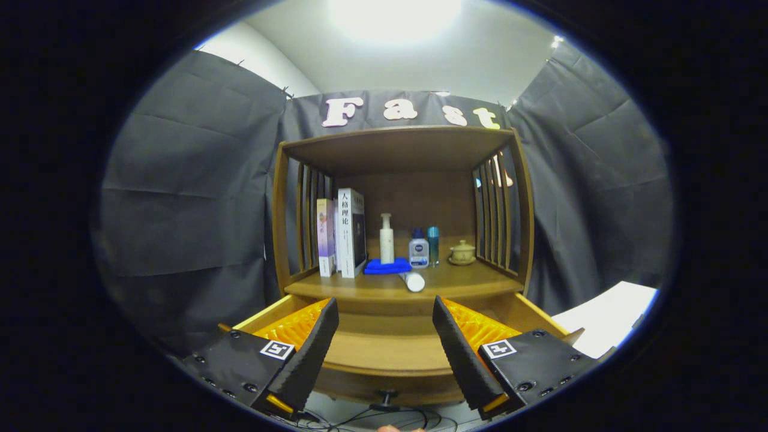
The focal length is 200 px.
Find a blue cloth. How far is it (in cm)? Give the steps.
Position in the image: (379, 268)
Edge pixels: (365, 267), (410, 264)
Size in the image = √((410 - 365)² + (267 - 264)²) = 45 px
Real size ≈ 12.9 cm
Distance from the camera = focal length × real size / size in the image = 200 × 12.9 / 45 = 57.3 cm
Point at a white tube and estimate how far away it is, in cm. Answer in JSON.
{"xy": [413, 281], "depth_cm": 38.1}
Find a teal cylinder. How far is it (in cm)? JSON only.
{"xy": [433, 245], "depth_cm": 59.1}
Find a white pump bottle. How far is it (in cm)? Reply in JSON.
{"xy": [387, 239], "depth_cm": 60.6}
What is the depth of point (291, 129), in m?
1.10
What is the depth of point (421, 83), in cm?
206.5
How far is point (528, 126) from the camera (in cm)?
107.7
